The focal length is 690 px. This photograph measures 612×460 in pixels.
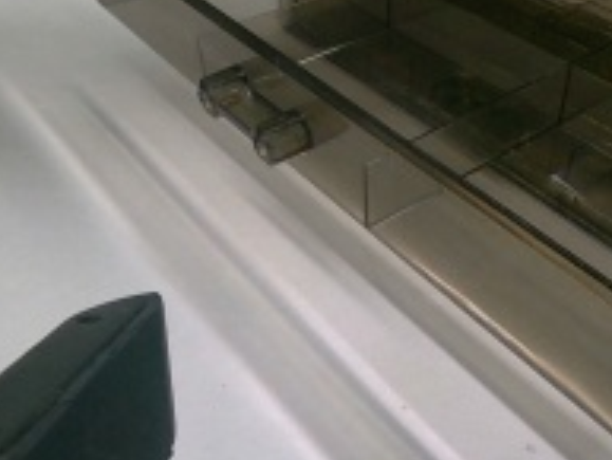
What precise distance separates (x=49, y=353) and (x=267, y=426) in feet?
0.279

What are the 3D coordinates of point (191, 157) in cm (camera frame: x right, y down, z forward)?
(-3.6, -2.3, 23.1)

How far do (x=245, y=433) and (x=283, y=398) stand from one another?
0.012m

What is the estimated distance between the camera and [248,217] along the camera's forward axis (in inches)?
8.13

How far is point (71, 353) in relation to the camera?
71mm

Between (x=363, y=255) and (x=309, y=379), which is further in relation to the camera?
(x=363, y=255)

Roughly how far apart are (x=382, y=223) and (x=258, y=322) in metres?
0.045

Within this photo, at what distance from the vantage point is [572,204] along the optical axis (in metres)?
0.199

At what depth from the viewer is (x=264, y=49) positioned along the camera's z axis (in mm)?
161

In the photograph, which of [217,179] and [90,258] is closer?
[90,258]

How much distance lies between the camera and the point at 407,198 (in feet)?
0.443

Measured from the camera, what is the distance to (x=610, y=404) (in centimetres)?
11.0

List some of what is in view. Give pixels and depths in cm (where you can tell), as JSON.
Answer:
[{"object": "drawer", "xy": [486, 141], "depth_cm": 22.0}, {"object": "clear handle", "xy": [252, 115]}]

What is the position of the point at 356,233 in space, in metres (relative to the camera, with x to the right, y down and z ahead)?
(0.015, 0.001, 0.201)

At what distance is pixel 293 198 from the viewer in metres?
0.214

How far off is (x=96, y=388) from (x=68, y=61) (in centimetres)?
23.7

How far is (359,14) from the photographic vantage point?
0.250 meters

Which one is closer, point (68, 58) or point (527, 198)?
point (527, 198)
